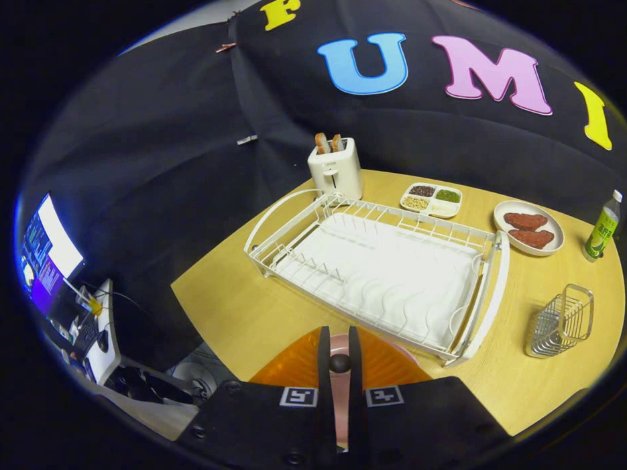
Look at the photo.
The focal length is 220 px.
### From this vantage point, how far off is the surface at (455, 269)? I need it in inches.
The surface at (455, 269) sits about 12.6 inches away.

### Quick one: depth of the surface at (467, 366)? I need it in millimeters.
Around 186 millimeters.

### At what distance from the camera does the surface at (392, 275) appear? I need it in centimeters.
Roughly 35.7 centimeters from the viewpoint.

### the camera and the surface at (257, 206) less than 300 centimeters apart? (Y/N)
Y.

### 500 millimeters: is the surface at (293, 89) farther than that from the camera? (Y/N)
Y.

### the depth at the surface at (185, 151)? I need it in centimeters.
I'd estimate 76.2 centimeters.

